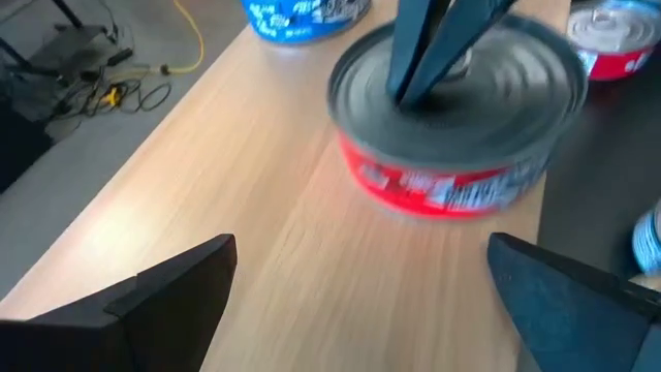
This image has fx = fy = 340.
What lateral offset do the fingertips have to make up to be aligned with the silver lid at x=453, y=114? 32 mm to the right
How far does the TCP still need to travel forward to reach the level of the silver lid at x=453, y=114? 21 mm
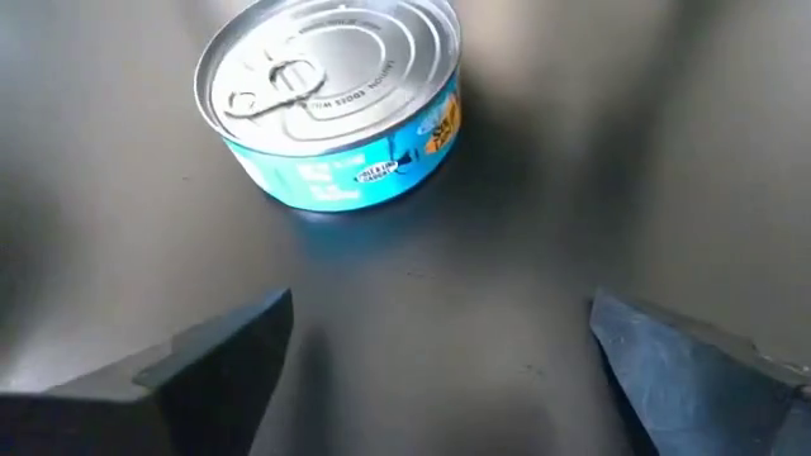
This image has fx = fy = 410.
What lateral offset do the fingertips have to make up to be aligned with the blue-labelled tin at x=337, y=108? 29 mm to the left
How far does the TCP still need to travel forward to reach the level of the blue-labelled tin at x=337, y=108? 18 mm
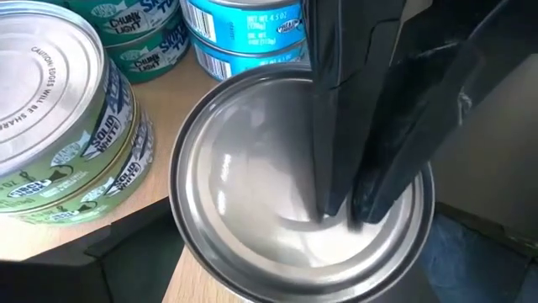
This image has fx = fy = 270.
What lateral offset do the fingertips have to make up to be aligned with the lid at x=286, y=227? 4 mm to the left
